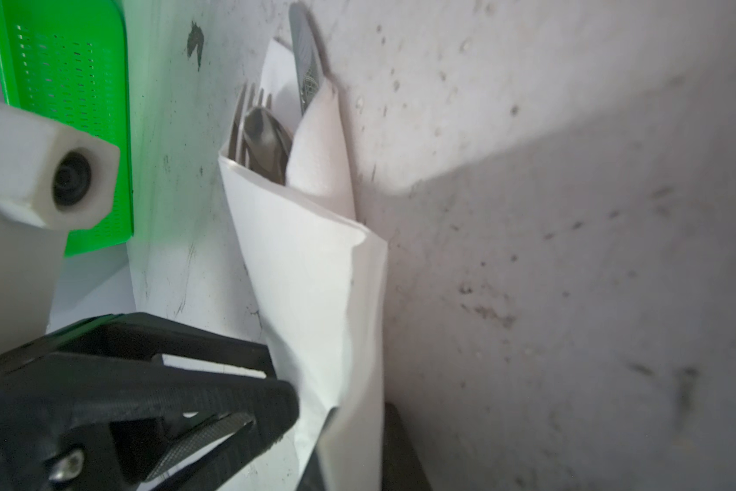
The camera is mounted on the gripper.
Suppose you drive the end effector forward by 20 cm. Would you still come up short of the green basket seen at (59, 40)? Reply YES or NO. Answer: YES.
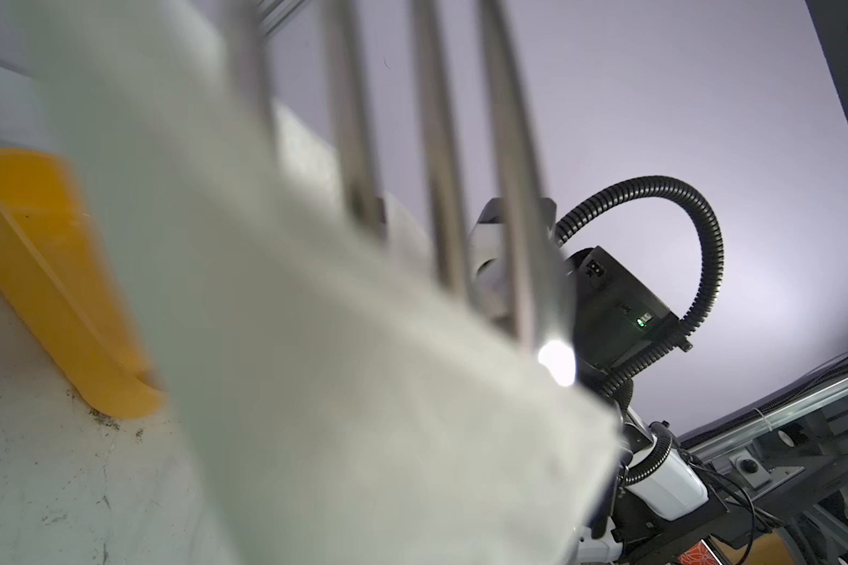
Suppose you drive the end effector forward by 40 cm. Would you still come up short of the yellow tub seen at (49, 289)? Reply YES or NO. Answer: NO.
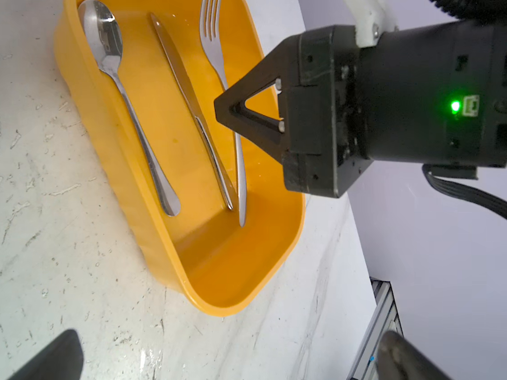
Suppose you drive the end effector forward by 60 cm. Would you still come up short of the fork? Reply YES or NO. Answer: NO.
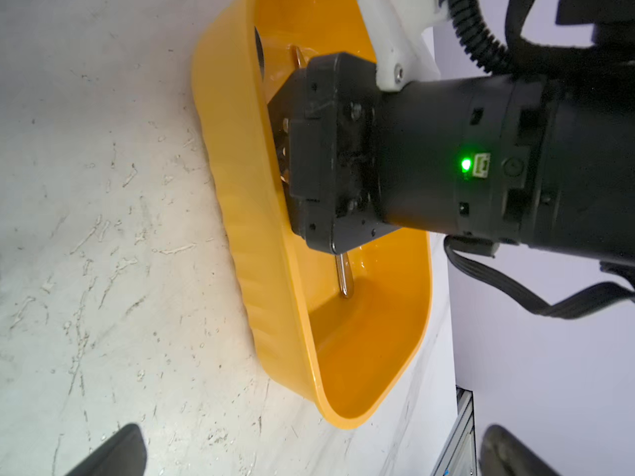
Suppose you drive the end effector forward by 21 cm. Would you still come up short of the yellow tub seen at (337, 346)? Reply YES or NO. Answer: NO.
